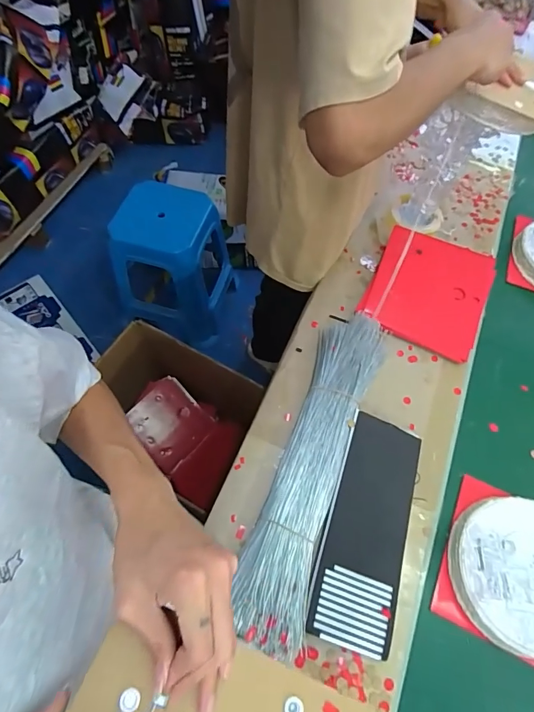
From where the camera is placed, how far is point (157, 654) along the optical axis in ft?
0.859

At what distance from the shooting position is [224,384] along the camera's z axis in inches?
55.28

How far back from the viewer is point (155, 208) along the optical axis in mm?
1322

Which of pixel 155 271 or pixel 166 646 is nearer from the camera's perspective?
pixel 166 646

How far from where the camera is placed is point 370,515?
0.638 metres

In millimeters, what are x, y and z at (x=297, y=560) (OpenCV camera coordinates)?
(44, 292, 582)

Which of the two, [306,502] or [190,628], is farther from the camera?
[306,502]

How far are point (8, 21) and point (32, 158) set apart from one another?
1.515ft

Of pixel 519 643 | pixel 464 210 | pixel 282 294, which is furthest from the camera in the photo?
pixel 282 294

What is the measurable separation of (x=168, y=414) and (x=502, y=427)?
952mm

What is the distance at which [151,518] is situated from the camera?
292 millimetres

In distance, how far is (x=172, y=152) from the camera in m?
2.235

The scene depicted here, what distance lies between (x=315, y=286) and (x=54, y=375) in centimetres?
62.6

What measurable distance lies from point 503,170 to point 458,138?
1.747 feet

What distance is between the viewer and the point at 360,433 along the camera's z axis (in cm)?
68.3

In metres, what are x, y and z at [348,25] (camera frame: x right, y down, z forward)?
(0.070, -0.282, 0.347)

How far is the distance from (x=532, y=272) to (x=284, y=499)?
0.747m

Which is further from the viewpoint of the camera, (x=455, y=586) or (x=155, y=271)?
(x=155, y=271)

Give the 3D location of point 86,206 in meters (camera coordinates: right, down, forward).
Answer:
(-0.893, -0.740, 2.012)

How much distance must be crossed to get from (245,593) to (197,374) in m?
0.934

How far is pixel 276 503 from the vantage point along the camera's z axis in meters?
0.618

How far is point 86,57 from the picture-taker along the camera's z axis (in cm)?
200.7

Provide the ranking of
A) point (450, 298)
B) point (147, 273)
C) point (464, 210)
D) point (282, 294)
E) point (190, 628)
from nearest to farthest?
1. point (190, 628)
2. point (450, 298)
3. point (464, 210)
4. point (282, 294)
5. point (147, 273)
